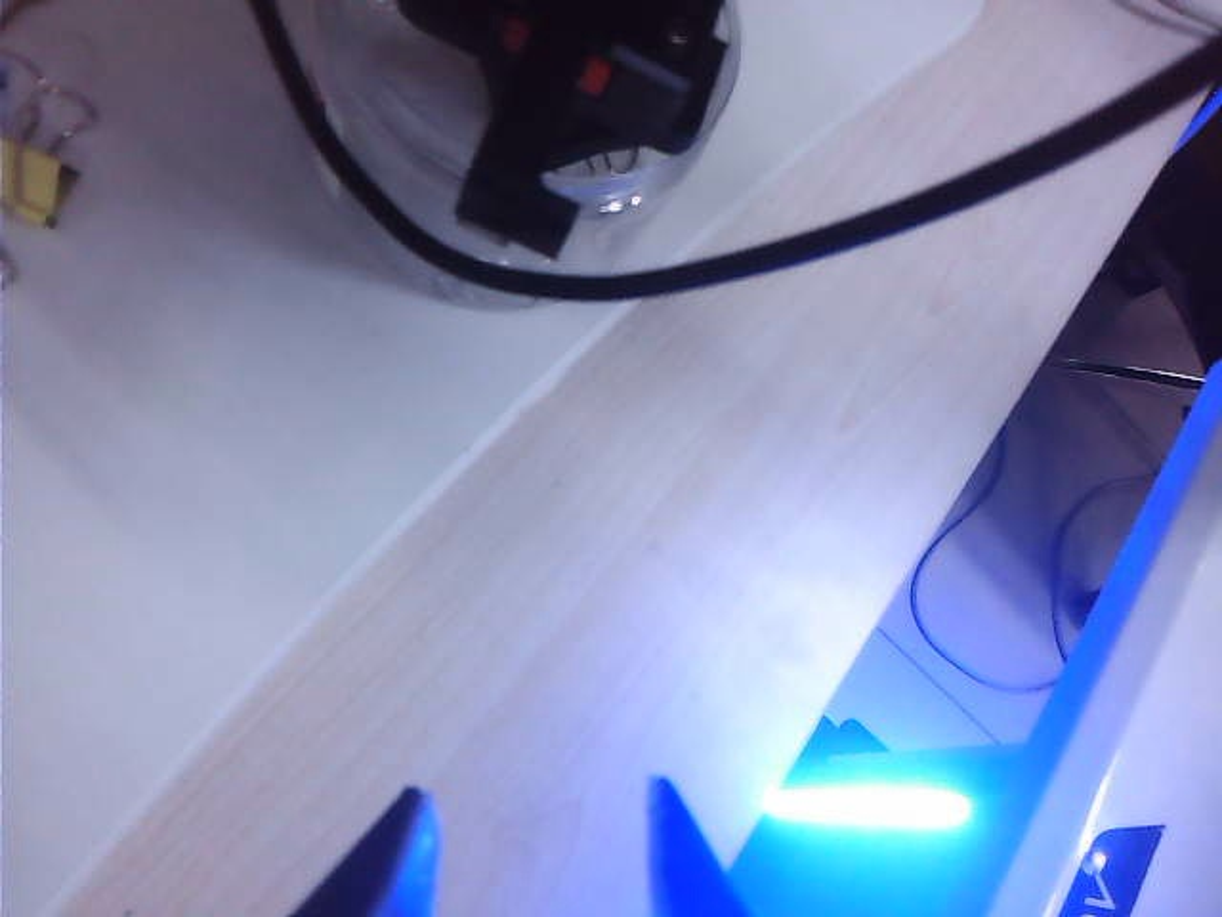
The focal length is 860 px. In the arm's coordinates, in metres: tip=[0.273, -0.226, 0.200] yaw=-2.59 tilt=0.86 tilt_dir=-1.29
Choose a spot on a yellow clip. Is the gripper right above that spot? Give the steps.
Yellow clip: at (35, 182)
Going straight down, the gripper lands at: (406, 760)
Error right in the picture ≈ -0.104 m
Error up in the picture ≈ 0.129 m
Picture right, in the arm's axes = (cos(yaw), sin(yaw)) = (cos(-2.59), sin(-2.59)) = (-0.852, -0.524)
Picture up, in the arm's axes = (-sin(yaw), cos(yaw)) = (0.524, -0.852)
Move = error right × picture right + error up × picture up = -0.104 × (-0.852, -0.524) + 0.129 × (0.524, -0.852) = (0.156, -0.055) m
New position = tip + move = (0.273, -0.226) + (0.156, -0.055) = (0.429, -0.281) m
Length of the move = √(0.156² + (-0.055)²) = 0.165 m
Lined up (within 0.02 m)? 0.165 ≥ 0.02, so no
